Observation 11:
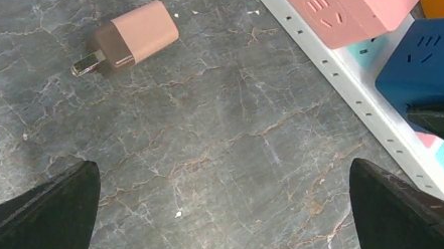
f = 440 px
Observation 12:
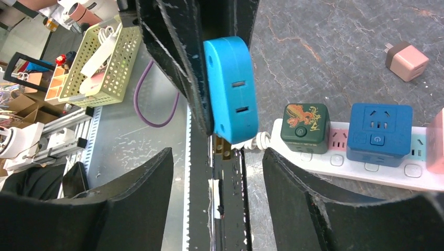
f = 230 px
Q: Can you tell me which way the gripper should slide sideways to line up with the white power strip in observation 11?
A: right
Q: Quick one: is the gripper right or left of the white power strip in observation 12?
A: left
